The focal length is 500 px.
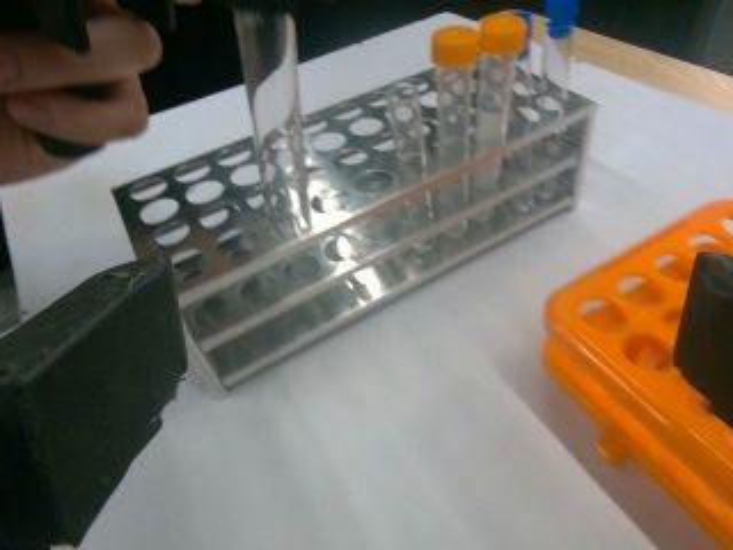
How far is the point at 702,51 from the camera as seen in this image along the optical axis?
51.60 inches

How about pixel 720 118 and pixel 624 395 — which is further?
pixel 720 118

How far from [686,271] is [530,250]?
9.6 cm

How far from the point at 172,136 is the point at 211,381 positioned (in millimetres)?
286

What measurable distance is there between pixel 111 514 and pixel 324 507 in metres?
0.093

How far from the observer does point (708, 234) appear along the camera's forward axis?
8.58 inches

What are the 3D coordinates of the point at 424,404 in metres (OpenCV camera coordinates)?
(0.028, 0.061, 0.234)

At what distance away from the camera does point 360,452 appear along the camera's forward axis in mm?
222

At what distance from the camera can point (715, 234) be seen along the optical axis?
0.711ft

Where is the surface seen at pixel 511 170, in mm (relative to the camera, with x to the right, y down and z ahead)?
(83, -59, 277)

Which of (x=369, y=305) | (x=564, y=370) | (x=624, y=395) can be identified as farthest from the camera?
(x=369, y=305)

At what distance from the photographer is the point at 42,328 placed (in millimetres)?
67

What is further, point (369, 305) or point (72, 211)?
point (72, 211)

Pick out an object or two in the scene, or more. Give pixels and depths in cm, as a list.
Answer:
- blue-capped tube [560,35]: 24.6 cm

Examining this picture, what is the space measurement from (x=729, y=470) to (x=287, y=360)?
193 millimetres

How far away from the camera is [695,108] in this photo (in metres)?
0.375

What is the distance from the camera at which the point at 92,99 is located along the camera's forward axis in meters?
0.188

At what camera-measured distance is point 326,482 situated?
0.705ft
